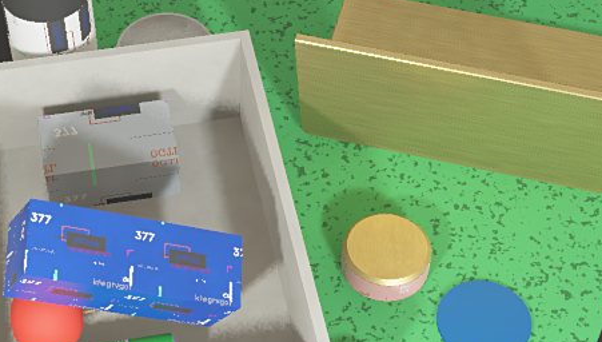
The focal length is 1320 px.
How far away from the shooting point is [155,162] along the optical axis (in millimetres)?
1280

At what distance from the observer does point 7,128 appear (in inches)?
52.83

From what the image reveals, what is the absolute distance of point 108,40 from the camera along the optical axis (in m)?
1.472

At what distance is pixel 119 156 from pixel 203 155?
0.118m

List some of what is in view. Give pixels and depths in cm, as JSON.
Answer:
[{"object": "can", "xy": [386, 257], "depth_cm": 125.6}, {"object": "coaster", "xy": [483, 321], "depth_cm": 125.2}]

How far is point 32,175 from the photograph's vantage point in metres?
1.344

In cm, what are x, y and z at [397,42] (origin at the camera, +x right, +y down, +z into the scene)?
(10.6, -14.2, 146.8)

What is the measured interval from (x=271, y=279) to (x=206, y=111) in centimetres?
21.4

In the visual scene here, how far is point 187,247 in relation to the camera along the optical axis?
1111 mm

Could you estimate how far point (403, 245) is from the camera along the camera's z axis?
4.154 feet

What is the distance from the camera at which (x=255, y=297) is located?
1261 millimetres

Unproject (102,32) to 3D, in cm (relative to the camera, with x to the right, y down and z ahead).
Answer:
(-22.3, -15.5, 147.9)

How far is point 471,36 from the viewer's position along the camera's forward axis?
4.843ft
